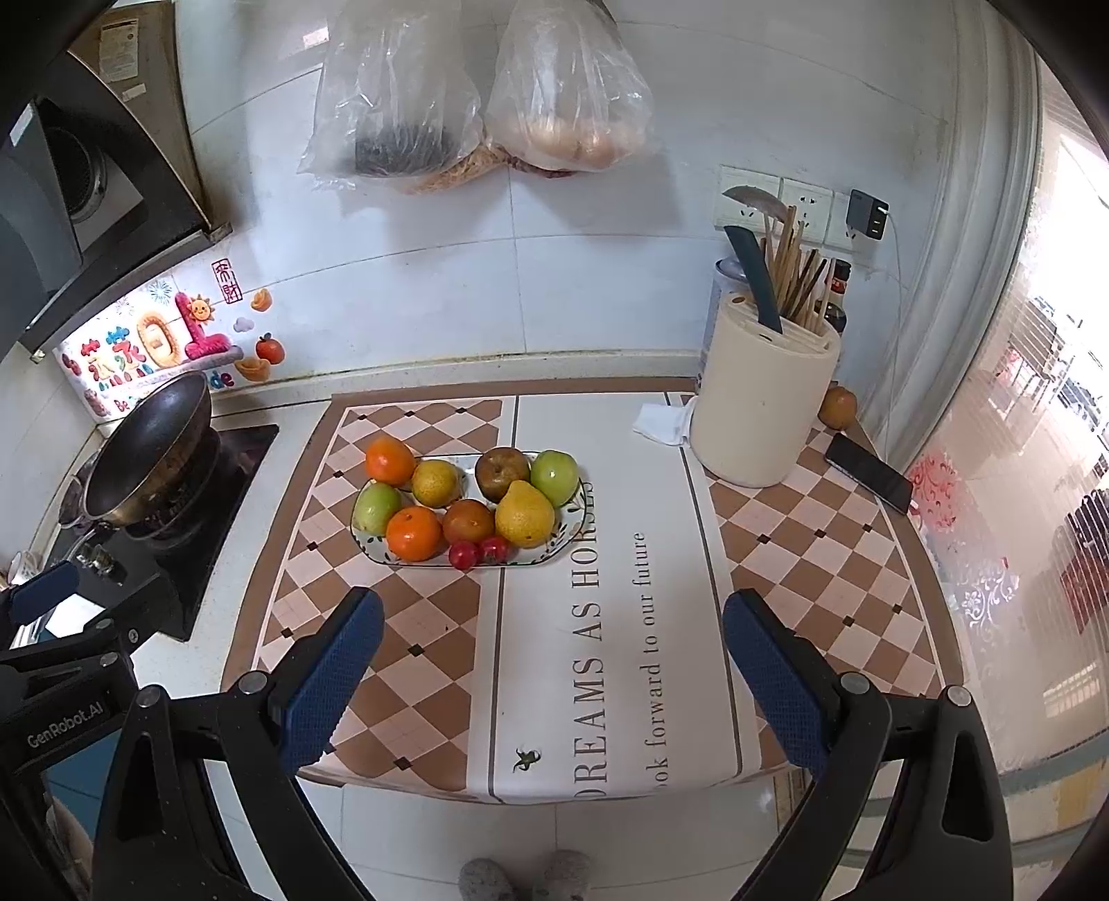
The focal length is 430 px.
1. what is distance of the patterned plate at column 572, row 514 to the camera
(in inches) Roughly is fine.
19 in
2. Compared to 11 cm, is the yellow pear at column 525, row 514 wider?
No
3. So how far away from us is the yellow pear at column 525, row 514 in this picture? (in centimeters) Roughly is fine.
42 cm
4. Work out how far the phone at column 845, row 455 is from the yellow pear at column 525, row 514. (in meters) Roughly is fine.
0.47 m
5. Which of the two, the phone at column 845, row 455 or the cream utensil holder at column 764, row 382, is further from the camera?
The phone
